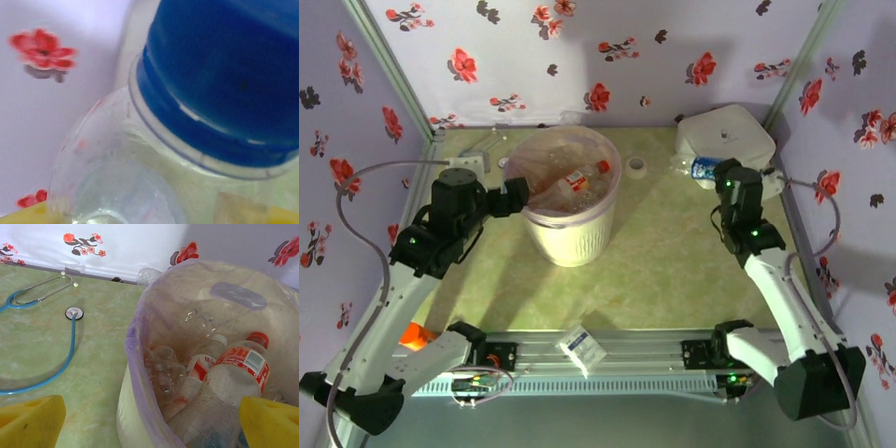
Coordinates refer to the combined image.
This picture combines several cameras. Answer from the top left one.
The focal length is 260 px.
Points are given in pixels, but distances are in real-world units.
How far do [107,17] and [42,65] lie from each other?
0.154m

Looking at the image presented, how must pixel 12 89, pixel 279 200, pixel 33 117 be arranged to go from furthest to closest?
pixel 33 117 → pixel 12 89 → pixel 279 200

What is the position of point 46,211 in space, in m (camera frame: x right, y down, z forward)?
(-0.031, 0.030, 0.076)

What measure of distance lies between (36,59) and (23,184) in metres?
0.261

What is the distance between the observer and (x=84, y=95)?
520 mm

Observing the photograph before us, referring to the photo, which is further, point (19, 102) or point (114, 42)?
point (114, 42)

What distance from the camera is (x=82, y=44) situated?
0.485 metres

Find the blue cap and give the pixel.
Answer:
(243, 62)

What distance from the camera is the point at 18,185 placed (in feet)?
1.688

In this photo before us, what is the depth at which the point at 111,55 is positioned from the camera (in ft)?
1.705

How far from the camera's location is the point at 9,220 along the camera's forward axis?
0.069m

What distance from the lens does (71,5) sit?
0.452 meters

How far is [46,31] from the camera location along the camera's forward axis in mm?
447

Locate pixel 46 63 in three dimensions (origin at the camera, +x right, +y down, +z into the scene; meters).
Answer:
(-0.191, -0.090, 0.465)

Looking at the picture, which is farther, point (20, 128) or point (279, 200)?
point (20, 128)

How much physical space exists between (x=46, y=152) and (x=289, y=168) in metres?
0.438

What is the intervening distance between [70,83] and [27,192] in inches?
9.84

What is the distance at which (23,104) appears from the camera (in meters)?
0.468
